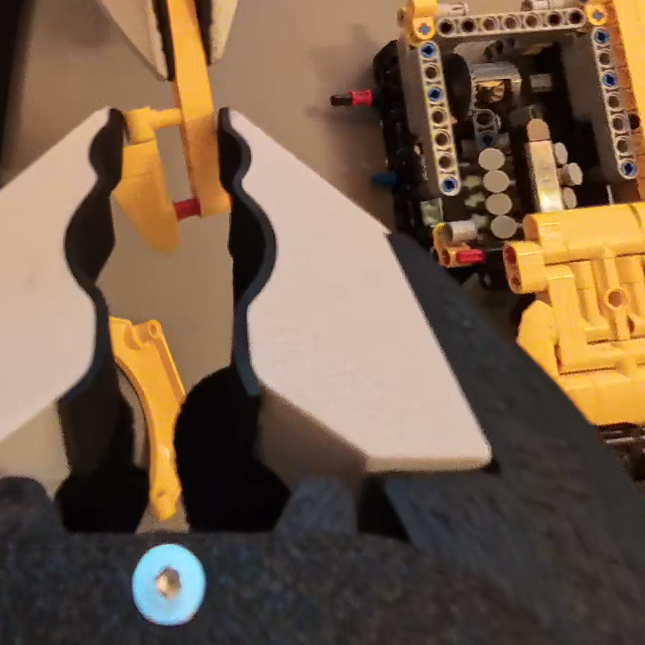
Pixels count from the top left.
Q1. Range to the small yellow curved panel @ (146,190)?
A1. About 5.4 in

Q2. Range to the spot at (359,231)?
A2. About 3.9 in

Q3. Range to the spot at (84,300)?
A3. About 3.1 in

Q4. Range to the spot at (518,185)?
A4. About 9.0 in

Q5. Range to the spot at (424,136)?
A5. About 8.4 in

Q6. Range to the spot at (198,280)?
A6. About 9.1 in

